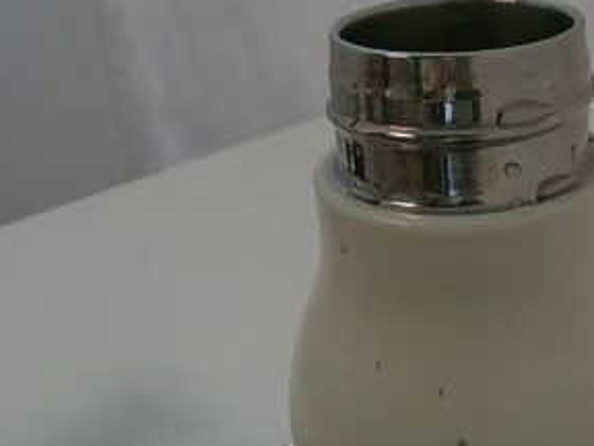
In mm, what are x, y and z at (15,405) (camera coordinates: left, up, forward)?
(138, -91, 438)

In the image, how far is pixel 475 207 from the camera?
0.365 feet

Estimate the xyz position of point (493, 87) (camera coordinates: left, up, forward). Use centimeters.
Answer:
(-2.6, 1.8, 10.7)

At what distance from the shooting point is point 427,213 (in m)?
0.11

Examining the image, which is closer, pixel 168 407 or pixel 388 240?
pixel 388 240

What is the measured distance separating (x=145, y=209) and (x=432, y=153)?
21.64 inches

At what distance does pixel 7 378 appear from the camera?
0.46 metres

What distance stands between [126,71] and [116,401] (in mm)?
665

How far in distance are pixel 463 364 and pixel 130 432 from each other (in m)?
0.31

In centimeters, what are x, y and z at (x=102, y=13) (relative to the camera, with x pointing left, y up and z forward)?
(22.2, 24.5, 99.6)

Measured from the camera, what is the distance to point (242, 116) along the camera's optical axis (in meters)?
0.87

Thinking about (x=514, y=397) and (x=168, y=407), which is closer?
(x=514, y=397)

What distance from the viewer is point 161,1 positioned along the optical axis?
91.7 cm

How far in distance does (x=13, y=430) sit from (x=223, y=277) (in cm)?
15.4

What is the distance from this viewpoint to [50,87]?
3.259ft

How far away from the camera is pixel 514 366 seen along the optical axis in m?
0.12

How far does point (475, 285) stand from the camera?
0.376 feet

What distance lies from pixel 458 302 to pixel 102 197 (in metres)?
0.60

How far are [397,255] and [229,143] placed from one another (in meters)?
0.81

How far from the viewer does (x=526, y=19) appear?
132mm
